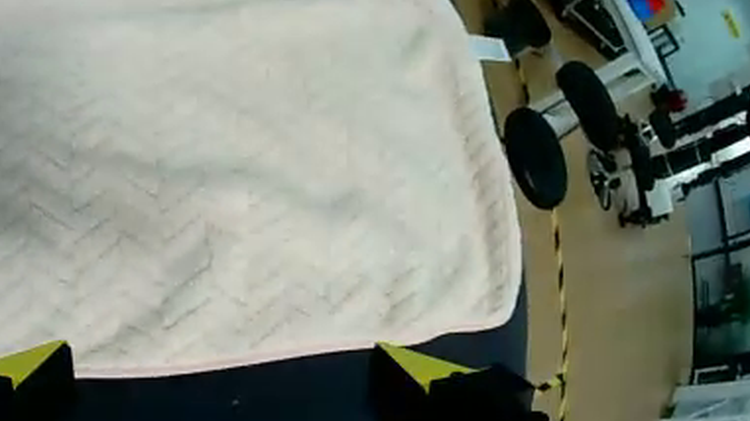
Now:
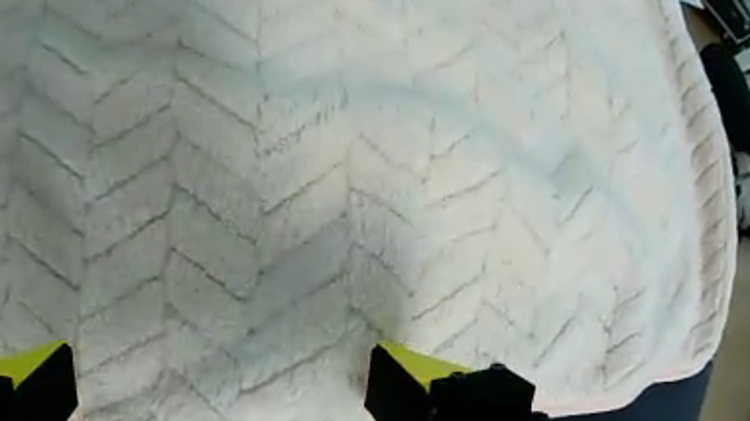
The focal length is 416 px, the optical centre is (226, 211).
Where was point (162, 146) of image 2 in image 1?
[111, 210]
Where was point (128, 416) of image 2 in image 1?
[107, 353]
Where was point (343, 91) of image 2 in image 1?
[203, 175]
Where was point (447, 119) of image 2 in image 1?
[262, 184]
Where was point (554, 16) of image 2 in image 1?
[348, 104]
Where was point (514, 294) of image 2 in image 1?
[308, 274]
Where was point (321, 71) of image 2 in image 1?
[192, 164]
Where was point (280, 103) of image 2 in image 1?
[171, 184]
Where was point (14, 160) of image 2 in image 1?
[26, 219]
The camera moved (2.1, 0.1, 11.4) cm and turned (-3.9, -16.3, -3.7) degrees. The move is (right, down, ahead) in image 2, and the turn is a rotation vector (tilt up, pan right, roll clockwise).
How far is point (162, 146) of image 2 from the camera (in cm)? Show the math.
In image 1: (111, 210)
Lens distortion: small
Without the rotation = (111, 210) rotated by (3.9, 16.3, 3.7) degrees = (233, 179)
Shift in x = 233 - 162 = 71 px
Pixels from centre = 233 - 226 = 7 px
Depth = (focal length · move right - pixels from centre · move ahead) / shift = (416 · 2.1 - 7 · 11.4) / 71 = (873.6 - 79.8) / 71 = 793.8 / 71 = 11.2 cm
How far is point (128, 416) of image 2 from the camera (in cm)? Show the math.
In image 1: (107, 353)
Lens distortion: too large to triangulate
Estimated depth ≈ 10.5 cm
